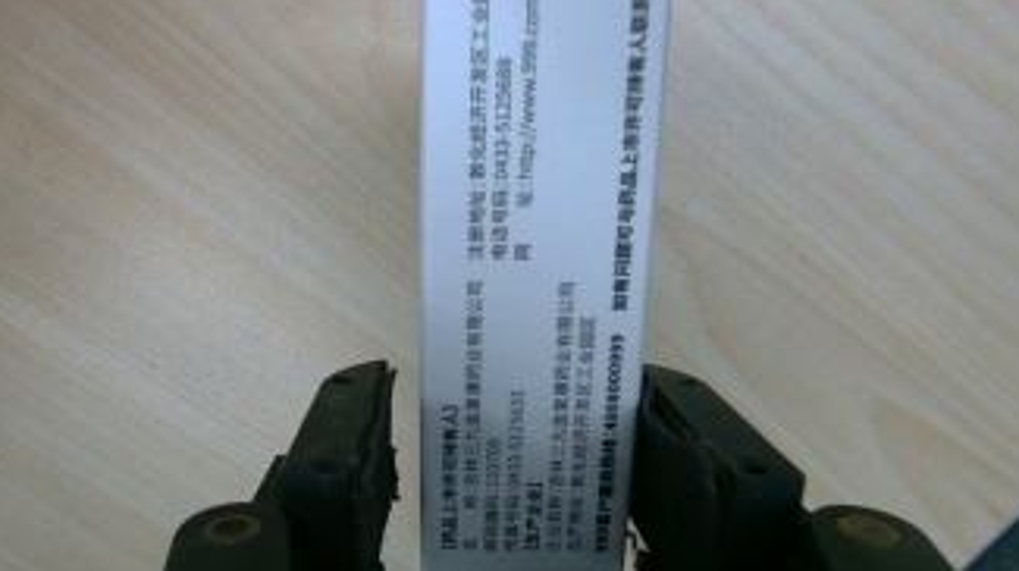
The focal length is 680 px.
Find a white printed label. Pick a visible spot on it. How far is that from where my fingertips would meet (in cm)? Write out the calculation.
Where the fingertips would meet: at (501, 412), depth ≈ 11.2 cm
White printed label: at (543, 67), depth ≈ 6.5 cm
Ahead = object depth - fingertip depth = 6.5 - 11.2 = -4.7 cm
Right of the fingertips ≈ 0.0 cm
Down from the fingertips ≈ -3.6 cm
Straight-line distance = √(ahead² + right² + down²) = √((-4.7)² + 0.0² + (-3.6)²) = 5.9 cm
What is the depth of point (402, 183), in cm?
17.0
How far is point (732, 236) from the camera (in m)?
0.175
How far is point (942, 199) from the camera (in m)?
0.173
